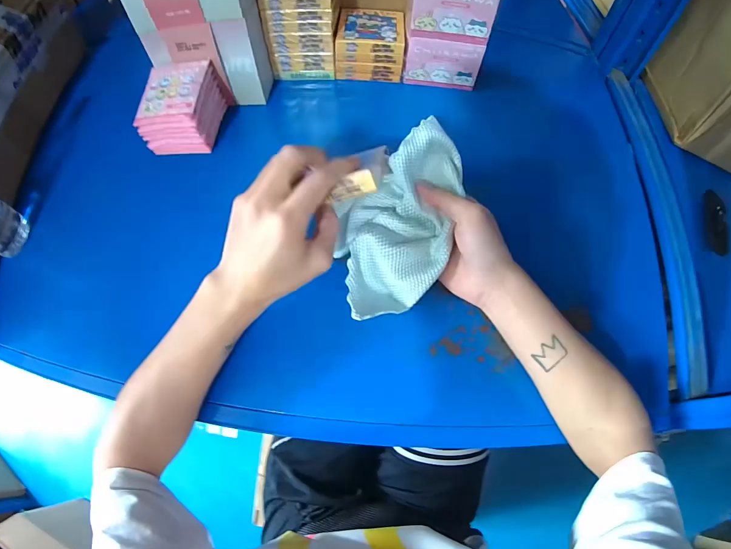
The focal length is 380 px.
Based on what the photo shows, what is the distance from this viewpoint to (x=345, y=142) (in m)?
0.43

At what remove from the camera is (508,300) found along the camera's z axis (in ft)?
1.00

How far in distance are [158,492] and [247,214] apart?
9.60 inches

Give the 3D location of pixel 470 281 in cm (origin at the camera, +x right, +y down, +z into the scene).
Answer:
(9.2, 0.5, 31.9)

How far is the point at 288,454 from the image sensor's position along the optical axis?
46.8cm

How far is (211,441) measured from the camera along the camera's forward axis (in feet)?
3.86

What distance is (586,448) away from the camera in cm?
27.3

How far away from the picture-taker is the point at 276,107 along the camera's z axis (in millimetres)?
430

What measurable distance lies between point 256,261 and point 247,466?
1.06 metres

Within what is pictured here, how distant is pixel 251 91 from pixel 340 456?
0.49 meters

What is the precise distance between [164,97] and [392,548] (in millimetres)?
539

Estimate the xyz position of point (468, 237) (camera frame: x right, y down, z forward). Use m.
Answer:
(0.085, -0.031, 0.300)

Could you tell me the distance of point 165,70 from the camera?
12.98 inches

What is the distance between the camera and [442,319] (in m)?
0.34

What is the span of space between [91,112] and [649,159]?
32.51 inches

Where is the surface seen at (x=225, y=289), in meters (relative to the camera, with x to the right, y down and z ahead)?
(-0.107, 0.011, 0.271)

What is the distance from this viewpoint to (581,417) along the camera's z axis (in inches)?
10.72
